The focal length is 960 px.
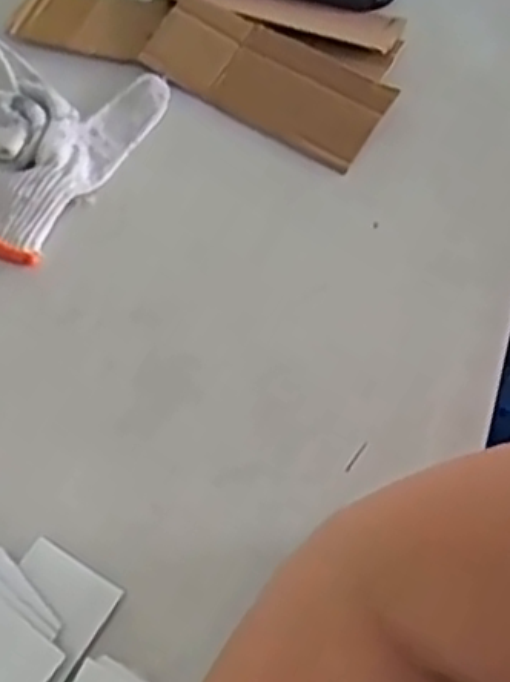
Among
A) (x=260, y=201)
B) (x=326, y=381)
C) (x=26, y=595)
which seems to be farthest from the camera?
(x=260, y=201)

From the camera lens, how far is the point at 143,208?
0.489 m

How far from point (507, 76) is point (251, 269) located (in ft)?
0.560

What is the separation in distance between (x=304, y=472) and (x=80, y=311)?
0.444 feet

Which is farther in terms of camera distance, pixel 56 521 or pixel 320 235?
pixel 320 235

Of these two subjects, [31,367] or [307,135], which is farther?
[307,135]

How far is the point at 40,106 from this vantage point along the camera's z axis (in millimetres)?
504

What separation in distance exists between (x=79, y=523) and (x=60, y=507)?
1.1 centimetres

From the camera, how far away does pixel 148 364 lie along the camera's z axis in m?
0.443

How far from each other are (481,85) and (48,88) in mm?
235

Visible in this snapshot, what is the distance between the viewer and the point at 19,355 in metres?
0.450

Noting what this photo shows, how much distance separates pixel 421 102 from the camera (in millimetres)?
489

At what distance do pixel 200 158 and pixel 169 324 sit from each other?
0.099m

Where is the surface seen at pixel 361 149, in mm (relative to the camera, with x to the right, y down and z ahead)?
(56, -100, 490)

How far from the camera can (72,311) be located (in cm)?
46.1

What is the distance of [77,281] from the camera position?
46.8cm

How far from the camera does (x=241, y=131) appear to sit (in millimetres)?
508

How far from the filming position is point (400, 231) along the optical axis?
471mm

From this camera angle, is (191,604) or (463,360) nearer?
(191,604)

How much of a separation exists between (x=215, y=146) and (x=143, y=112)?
4.5 cm

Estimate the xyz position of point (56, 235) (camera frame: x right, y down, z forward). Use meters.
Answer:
(-0.100, -0.053, 0.477)

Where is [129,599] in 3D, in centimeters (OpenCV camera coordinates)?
(-4.9, 10.1, 38.8)

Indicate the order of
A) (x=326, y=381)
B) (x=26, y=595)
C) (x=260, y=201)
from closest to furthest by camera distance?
1. (x=26, y=595)
2. (x=326, y=381)
3. (x=260, y=201)
